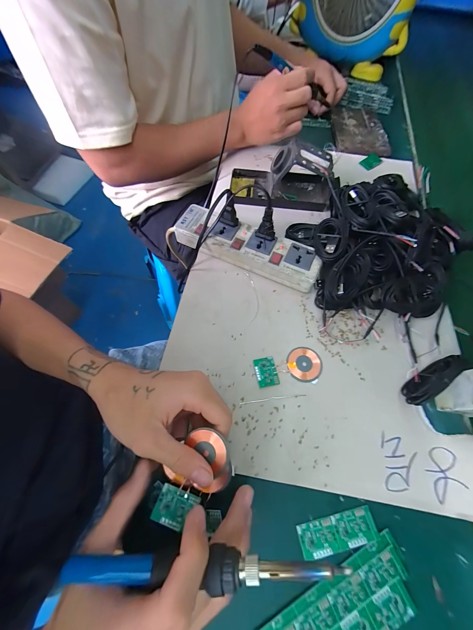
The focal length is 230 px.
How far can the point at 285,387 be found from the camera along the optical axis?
10.64 inches

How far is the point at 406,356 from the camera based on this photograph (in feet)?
0.945

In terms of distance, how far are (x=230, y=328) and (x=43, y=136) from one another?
6.264 ft

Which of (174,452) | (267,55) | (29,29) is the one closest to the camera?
(174,452)

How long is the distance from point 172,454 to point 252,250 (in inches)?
9.83

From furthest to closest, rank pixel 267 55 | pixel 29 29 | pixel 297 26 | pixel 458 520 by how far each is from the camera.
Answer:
1. pixel 297 26
2. pixel 267 55
3. pixel 29 29
4. pixel 458 520

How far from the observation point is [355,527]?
219 millimetres

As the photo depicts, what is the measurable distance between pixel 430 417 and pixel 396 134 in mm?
560

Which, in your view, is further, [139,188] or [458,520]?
[139,188]

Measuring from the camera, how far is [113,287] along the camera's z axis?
1165mm

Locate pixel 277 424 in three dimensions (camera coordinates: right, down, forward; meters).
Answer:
(0.045, 0.120, 0.255)

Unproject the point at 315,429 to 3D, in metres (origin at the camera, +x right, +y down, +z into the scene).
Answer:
(0.086, 0.125, 0.254)

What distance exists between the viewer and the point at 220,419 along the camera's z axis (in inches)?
8.20

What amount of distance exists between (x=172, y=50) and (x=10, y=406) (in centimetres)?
57.3

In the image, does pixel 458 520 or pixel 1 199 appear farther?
pixel 1 199

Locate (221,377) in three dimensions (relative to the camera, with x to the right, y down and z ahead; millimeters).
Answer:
(-17, 74, 276)

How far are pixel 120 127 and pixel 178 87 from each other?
183 millimetres

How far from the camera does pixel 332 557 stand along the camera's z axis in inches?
8.23

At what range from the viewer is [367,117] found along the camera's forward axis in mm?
492

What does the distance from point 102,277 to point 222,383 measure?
1.159m

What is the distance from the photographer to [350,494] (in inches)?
9.07

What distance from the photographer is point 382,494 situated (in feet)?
0.757

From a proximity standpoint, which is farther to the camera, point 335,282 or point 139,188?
point 139,188
